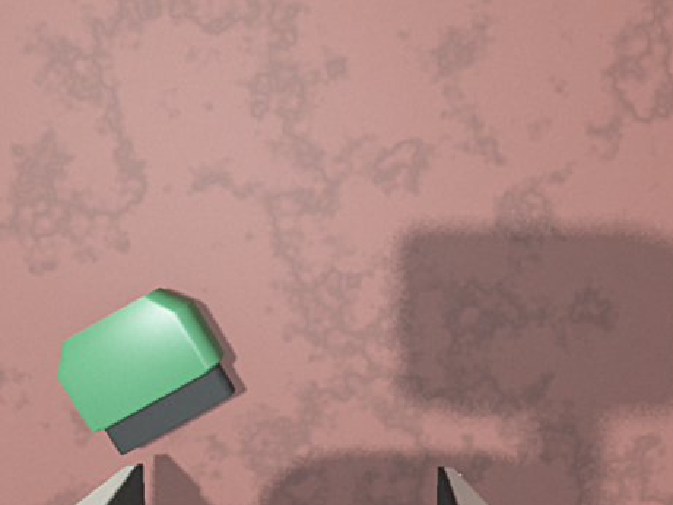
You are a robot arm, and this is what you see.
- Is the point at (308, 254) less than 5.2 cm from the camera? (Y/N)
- N
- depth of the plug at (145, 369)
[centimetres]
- 10.7 cm
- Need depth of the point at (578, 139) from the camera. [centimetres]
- 11.4 cm
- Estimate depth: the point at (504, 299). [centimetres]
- 11.7 cm
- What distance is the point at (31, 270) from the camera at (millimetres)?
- 115 mm
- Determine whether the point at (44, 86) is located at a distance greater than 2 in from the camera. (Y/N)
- Y
